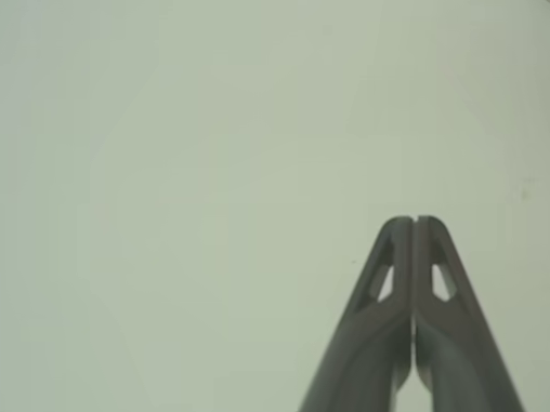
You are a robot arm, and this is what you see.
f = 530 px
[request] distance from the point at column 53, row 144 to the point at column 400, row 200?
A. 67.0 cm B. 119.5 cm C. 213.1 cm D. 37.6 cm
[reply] D
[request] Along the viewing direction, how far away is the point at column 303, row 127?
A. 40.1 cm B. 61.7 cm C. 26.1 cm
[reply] B
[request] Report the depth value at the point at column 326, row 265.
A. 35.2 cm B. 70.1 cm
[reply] B
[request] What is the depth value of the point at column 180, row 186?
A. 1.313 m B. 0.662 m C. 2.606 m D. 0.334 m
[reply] B
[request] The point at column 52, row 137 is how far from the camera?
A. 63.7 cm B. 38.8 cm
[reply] A
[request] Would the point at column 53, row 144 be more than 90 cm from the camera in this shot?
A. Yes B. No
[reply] B
